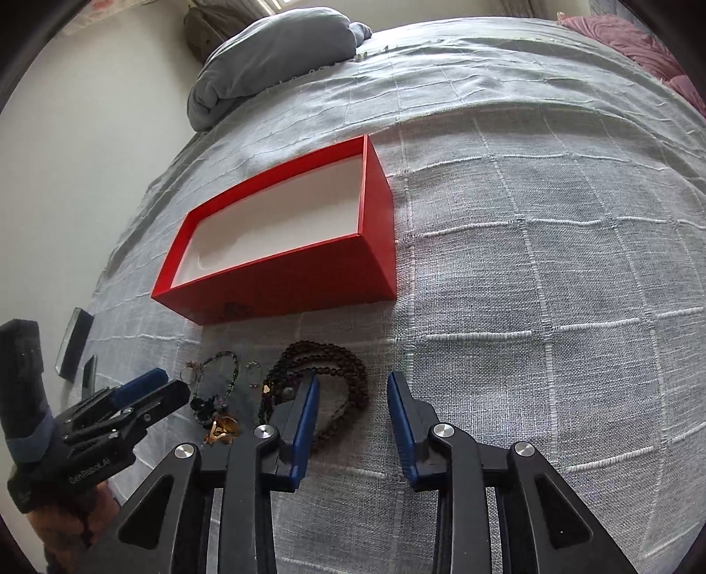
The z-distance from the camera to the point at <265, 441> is 73 millimetres.
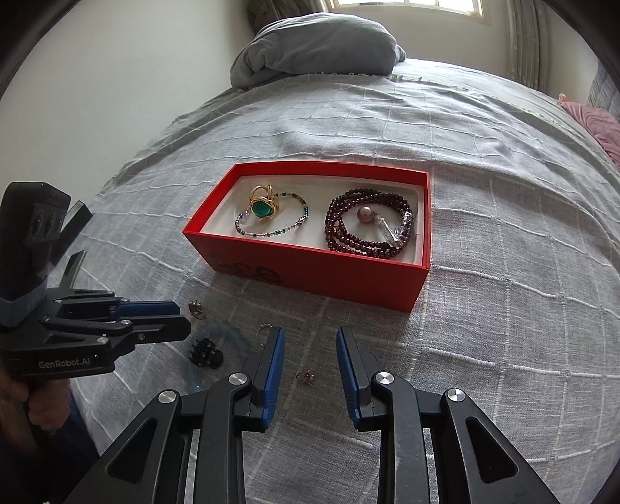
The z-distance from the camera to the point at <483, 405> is 109 millimetres.
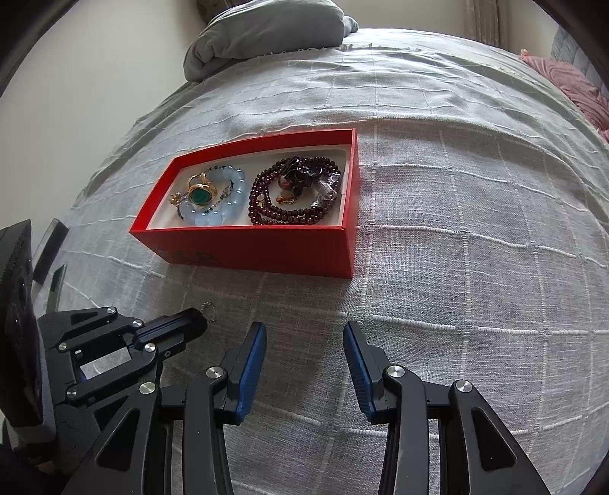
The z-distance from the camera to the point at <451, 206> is 157 millimetres.
